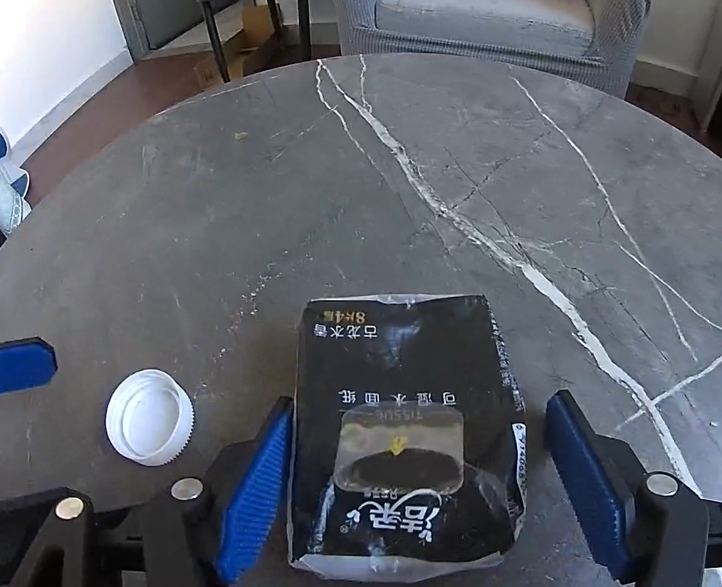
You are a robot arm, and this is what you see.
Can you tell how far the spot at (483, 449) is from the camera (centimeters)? 9.2
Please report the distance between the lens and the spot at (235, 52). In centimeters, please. 152.5
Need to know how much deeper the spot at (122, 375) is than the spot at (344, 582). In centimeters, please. 4.7
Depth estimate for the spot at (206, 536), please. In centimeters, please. 6.9
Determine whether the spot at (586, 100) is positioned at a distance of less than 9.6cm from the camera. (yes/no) No.
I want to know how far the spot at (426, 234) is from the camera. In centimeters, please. 16.6
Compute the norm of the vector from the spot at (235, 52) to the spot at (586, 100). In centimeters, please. 169.2
